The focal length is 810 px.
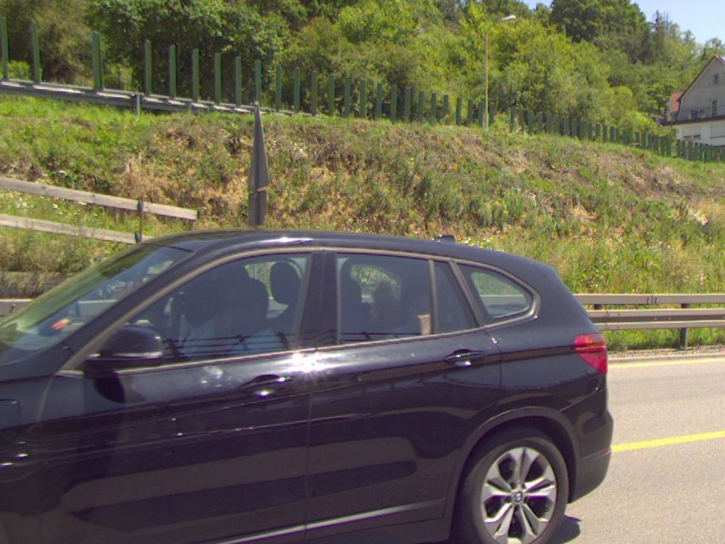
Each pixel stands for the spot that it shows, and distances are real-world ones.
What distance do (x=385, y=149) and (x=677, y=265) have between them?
7479 mm

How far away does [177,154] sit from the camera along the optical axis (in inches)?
673

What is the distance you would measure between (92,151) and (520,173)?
11971mm

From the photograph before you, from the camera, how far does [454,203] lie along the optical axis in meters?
20.1

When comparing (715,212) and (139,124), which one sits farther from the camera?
(715,212)

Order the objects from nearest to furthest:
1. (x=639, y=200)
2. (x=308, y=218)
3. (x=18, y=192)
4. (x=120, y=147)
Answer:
(x=18, y=192) → (x=308, y=218) → (x=120, y=147) → (x=639, y=200)

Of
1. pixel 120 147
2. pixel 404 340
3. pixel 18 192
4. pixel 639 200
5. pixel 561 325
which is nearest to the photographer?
pixel 404 340

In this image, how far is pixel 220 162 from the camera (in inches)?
681

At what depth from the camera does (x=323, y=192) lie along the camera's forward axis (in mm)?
18415

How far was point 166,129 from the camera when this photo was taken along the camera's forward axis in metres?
17.6

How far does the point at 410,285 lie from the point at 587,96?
45.3m

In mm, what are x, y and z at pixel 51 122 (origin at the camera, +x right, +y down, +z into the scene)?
(-6186, -2877, 16531)

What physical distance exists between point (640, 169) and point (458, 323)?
84.5 feet

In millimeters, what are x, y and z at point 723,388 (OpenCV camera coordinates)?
(4110, 1274, 8932)

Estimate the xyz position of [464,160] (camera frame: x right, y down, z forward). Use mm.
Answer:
(2897, -2987, 22398)

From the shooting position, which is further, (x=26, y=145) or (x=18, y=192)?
(x=26, y=145)

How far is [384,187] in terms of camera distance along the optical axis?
63.1 feet

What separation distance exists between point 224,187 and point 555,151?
41.9 ft

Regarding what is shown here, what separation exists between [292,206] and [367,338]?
48.0 feet

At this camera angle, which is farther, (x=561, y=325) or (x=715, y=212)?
(x=715, y=212)

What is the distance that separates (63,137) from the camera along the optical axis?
16.3 m

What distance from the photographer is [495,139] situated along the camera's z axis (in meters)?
24.6

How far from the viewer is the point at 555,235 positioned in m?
19.9
